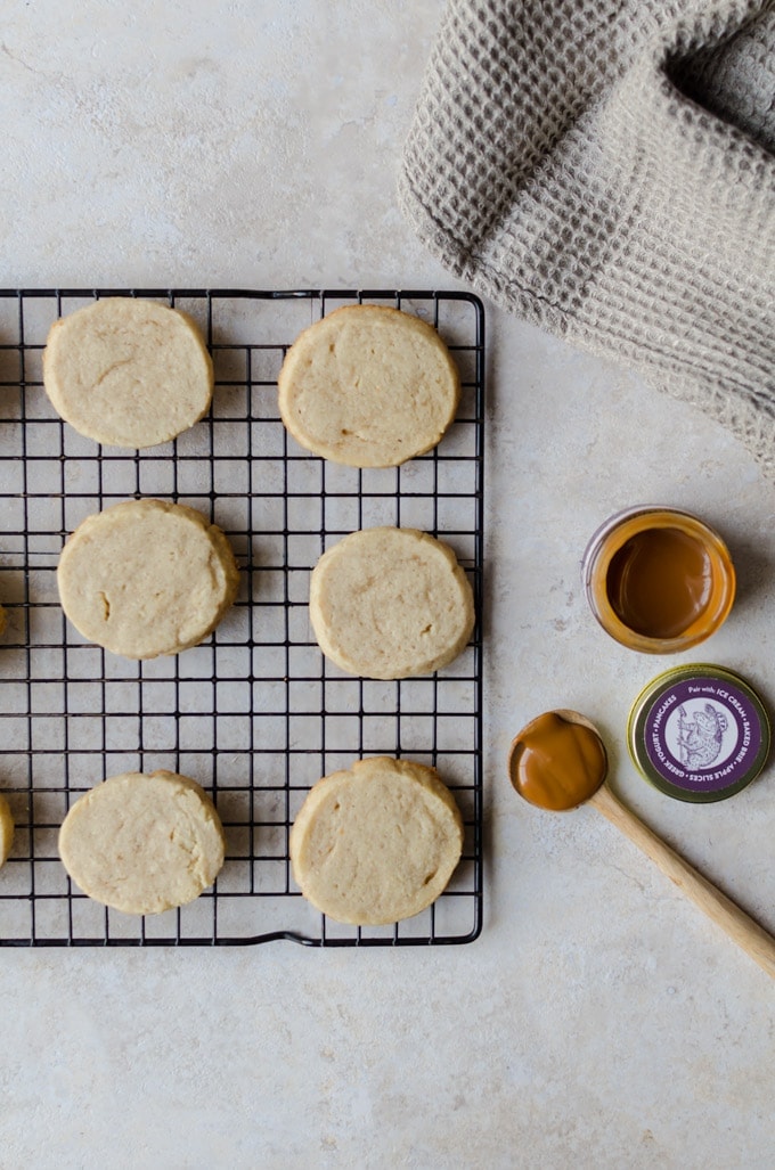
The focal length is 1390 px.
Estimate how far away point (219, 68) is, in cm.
51.3
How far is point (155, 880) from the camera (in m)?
0.507
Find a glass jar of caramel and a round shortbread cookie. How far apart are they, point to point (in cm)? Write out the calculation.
Glass jar of caramel: at (658, 579), depth ≈ 50.6 cm
Round shortbread cookie: at (145, 577), depth ≈ 50.0 cm
Difference in the image plane ≈ 18.5 cm
Depth difference = 50.6 - 50.0 = 0.6 cm
Straight-line distance = sqrt(difference in the image plane^2 + depth difference^2) = sqrt(18.5^2 + 0.6^2) = 18.5 cm
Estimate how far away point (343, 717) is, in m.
0.525
